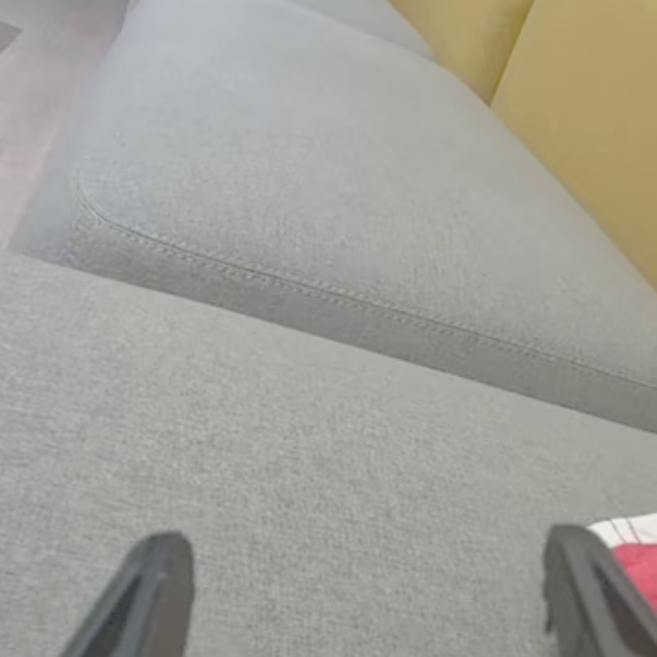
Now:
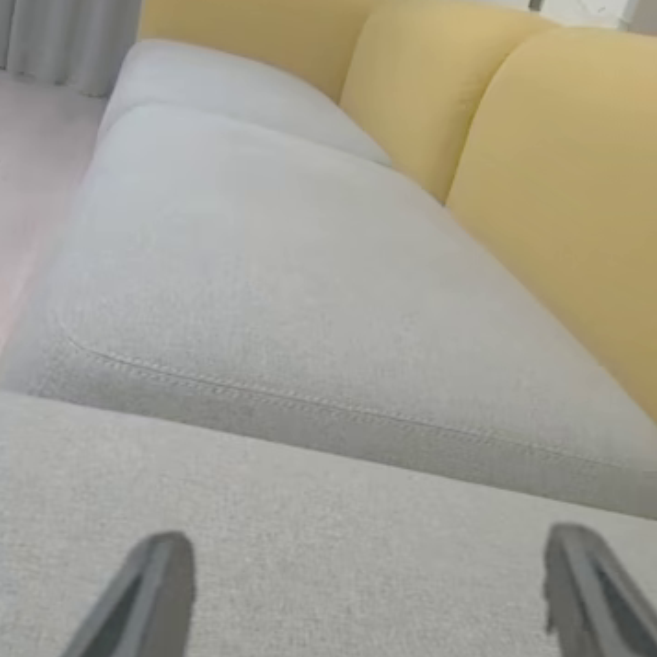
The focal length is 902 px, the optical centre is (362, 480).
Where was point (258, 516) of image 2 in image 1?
[292, 406]
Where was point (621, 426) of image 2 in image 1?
out of view
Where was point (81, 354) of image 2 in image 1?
[104, 225]
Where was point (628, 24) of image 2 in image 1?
out of view
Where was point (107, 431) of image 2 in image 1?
[131, 304]
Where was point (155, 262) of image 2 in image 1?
[187, 134]
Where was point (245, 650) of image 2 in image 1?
[276, 547]
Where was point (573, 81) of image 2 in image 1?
out of view
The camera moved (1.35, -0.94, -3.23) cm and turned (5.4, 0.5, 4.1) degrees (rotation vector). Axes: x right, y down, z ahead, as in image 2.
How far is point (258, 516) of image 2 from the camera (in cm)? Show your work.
Same point in image 1: (292, 406)
Lens distortion: small
Without the rotation = (292, 406) rotated by (-5.4, -0.5, -4.1) degrees = (282, 497)
Shift in x = 282 - 258 = 24 px
Pixels from centre = 282 - 362 = -80 px
Depth = (focal length × move right - pixels from centre × move ahead) / shift = (902 × 1.35 - (-80) × (-3.23)) / 24 = (1217.7 - 258.4) / 24 = 959.3 / 24 = 40.0 cm
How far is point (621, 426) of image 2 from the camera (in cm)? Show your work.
Same point in image 1: out of view, so can't triangulate
Depth by eye ≈ 76.7 cm
